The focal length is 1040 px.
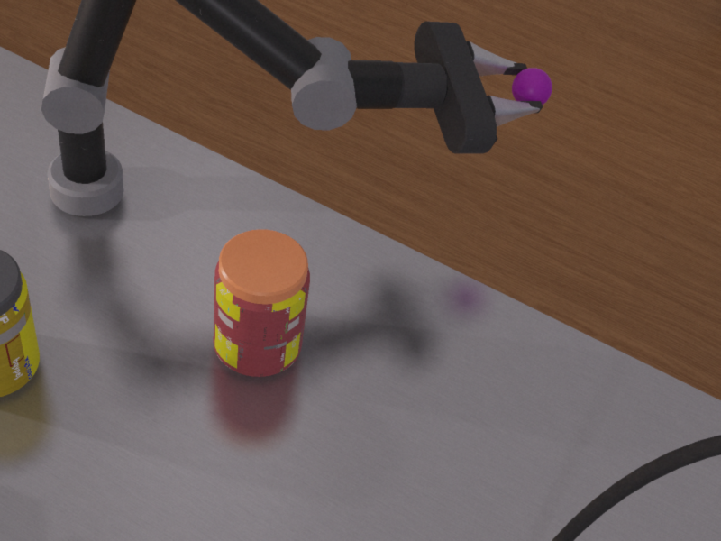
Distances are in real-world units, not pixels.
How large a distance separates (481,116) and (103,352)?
415 mm

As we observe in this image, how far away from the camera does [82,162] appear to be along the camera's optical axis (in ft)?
3.42

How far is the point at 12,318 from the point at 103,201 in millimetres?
237

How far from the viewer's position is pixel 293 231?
43.50 inches

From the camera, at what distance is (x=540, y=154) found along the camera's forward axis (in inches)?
96.60

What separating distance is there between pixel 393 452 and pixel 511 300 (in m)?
0.23

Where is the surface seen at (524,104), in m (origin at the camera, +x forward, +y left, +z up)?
(1.018, -0.160, 0.162)

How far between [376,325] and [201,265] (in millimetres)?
189

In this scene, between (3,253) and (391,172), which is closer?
(3,253)

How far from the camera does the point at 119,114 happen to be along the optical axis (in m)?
1.19

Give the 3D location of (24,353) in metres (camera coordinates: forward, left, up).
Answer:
(0.909, 0.293, -0.073)

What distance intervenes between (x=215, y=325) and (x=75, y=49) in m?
0.28

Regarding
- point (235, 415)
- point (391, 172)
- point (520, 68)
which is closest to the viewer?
point (235, 415)

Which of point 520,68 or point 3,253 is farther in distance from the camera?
point 520,68

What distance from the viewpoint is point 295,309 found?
0.92 m

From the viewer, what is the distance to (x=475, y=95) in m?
0.98

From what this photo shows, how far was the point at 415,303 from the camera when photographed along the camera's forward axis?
1059 millimetres

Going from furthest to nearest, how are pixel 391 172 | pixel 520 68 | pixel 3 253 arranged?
pixel 391 172 > pixel 520 68 > pixel 3 253

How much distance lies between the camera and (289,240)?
3.052 ft

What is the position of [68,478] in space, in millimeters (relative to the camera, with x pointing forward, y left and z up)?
(885, 248, -176)

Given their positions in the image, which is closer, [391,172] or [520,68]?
[520,68]

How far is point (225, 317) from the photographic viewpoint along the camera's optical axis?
3.028ft

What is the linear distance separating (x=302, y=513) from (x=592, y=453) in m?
0.28
